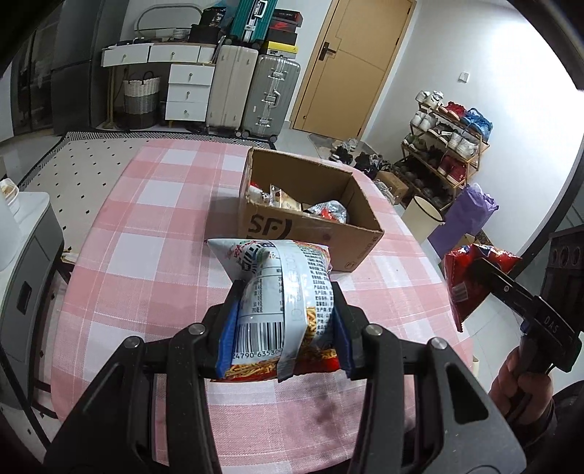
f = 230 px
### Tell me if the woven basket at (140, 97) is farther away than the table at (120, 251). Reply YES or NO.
YES.

